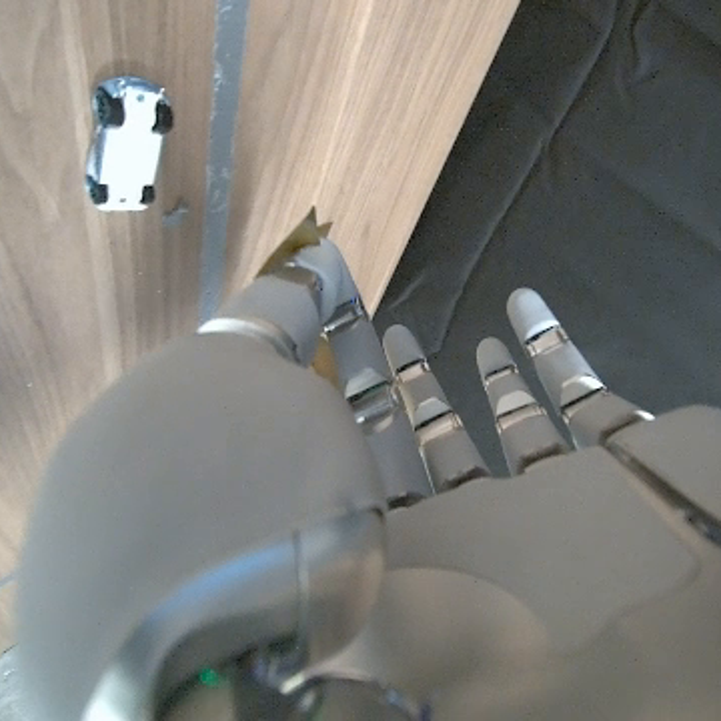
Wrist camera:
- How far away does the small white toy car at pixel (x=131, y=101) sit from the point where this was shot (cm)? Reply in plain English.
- The distance between the lens and the small white toy car at pixel (x=131, y=101) is 21.8 centimeters.
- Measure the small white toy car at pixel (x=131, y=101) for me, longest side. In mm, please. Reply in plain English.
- The estimated length of the small white toy car at pixel (x=131, y=101) is 68 millimeters.
